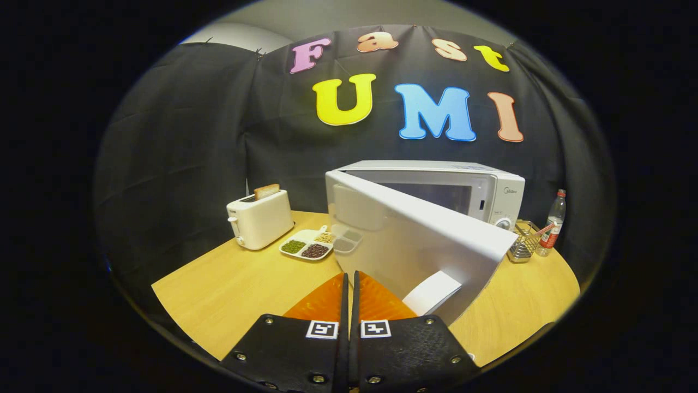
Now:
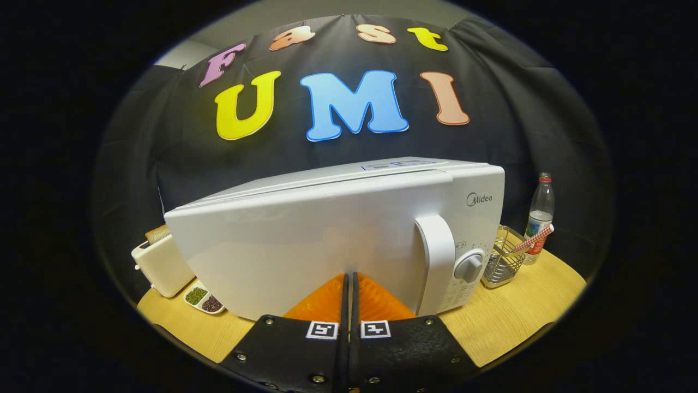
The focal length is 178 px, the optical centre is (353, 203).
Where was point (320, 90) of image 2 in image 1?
[411, 99]
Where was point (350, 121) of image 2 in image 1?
[433, 128]
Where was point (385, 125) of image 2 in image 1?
[458, 134]
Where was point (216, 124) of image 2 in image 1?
[317, 110]
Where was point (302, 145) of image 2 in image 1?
[395, 140]
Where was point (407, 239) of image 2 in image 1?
[475, 202]
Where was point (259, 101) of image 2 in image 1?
[358, 97]
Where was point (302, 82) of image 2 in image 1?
[396, 88]
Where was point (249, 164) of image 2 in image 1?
[348, 148]
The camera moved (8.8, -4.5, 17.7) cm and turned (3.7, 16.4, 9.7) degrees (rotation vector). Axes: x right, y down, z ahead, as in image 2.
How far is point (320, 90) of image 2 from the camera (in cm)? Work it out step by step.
Match in image 1: (411, 99)
Lens distortion: too large to triangulate
Estimated depth ≈ 48.3 cm
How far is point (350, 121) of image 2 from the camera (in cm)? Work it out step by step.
Match in image 1: (433, 128)
Lens distortion: too large to triangulate
Estimated depth ≈ 52.3 cm
